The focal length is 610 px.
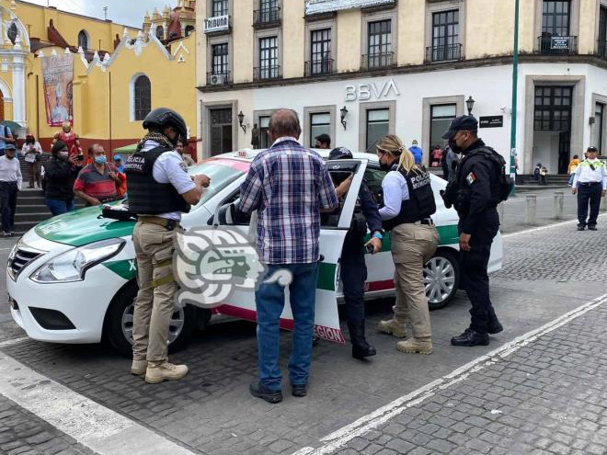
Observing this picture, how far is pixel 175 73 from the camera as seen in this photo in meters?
40.3

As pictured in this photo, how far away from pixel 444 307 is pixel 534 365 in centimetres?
191

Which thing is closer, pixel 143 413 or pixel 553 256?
pixel 143 413

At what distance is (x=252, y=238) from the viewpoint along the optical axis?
455 centimetres

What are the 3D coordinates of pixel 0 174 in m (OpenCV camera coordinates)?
(-5.85, -1.03, 11.74)

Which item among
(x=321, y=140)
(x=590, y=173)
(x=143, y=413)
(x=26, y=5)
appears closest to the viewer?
(x=143, y=413)

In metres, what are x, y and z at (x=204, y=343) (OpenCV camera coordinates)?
(-0.89, 1.05, 5.54)

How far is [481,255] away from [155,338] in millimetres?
2779

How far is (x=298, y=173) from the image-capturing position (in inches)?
162

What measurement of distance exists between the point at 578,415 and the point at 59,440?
129 inches

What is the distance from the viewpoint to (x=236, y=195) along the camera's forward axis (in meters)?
5.38

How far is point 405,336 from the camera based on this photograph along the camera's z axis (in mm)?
5714

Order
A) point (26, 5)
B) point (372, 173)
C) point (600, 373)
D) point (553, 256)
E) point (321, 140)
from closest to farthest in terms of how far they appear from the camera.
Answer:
point (600, 373) → point (372, 173) → point (321, 140) → point (553, 256) → point (26, 5)

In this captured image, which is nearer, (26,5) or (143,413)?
(143,413)

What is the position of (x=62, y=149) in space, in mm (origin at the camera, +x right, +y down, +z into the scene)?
(-3933, -1278, 9964)

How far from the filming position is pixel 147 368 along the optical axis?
456cm

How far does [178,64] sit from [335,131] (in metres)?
12.4

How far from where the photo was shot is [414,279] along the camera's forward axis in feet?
17.0

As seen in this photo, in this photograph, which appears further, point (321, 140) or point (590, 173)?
point (590, 173)

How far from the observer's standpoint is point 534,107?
3023 cm

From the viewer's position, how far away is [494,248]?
7.05 metres

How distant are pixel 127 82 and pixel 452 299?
37909 mm

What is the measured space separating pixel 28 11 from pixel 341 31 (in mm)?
31772
